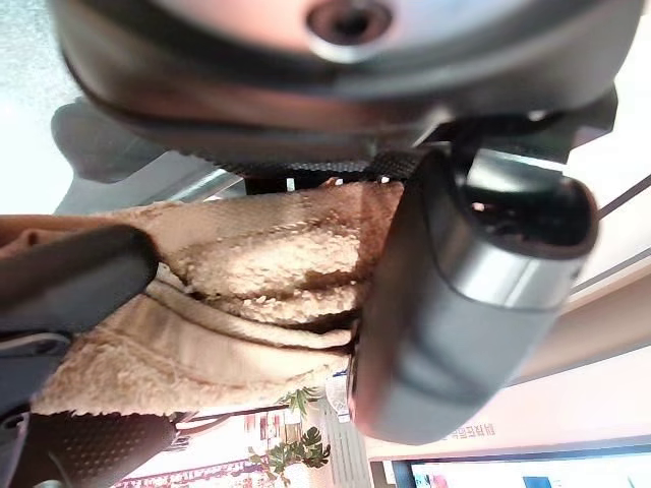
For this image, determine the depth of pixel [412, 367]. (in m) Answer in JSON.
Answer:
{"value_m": 0.074}
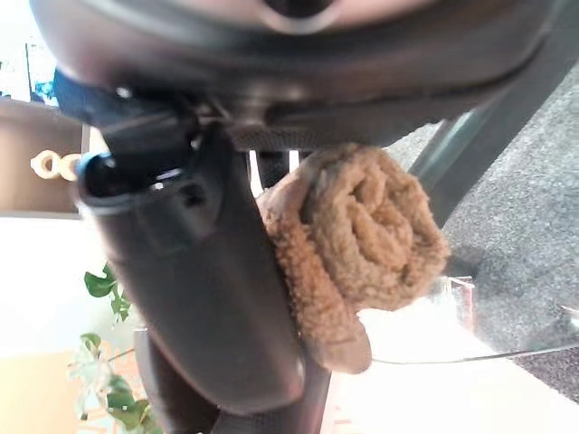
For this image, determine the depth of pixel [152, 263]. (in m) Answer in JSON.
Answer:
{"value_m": 0.060}
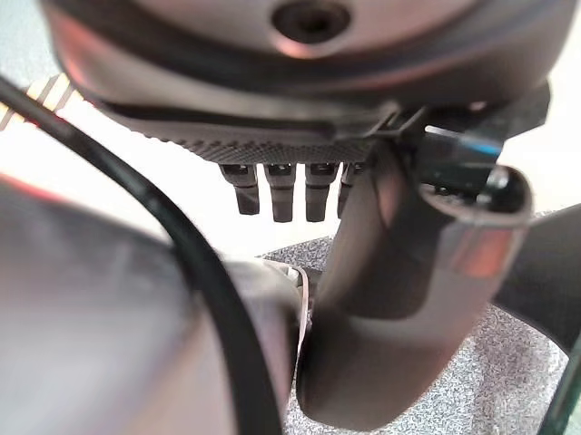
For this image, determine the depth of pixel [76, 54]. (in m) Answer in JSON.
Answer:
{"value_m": 0.050}
